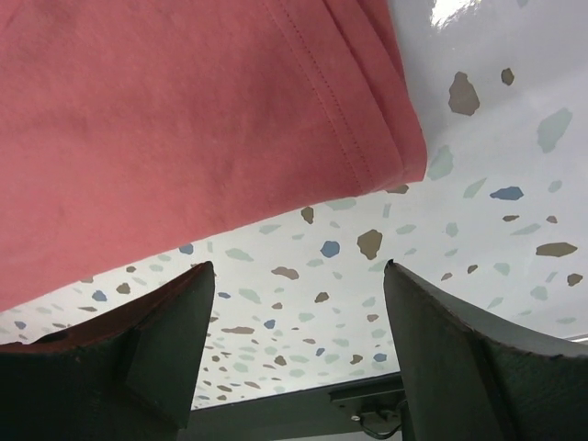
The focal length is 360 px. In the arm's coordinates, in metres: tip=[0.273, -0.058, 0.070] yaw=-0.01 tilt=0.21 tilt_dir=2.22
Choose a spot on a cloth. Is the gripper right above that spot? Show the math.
Cloth: pixel (166, 124)
Going straight down, the gripper lands at: (314, 182)
Error right in the image ≈ -0.071 m
Error up in the image ≈ 0.035 m
Image right, in the arm's axes = (cos(yaw), sin(yaw)) = (cos(-0.01), sin(-0.01)) = (1.000, -0.010)
Image up, in the arm's axes = (-sin(yaw), cos(yaw)) = (0.010, 1.000)
Move = error right × image right + error up × image up = -0.071 × (1.000, -0.010) + 0.035 × (0.010, 1.000) = (-0.071, 0.036) m
Goal = tip + move = (0.273, -0.058) + (-0.071, 0.036) = (0.202, -0.022) m
Distance to move = √((-0.071)² + 0.036²) = 0.080 m
Lined up (within 0.02 m)? 0.080 ≥ 0.02, so no
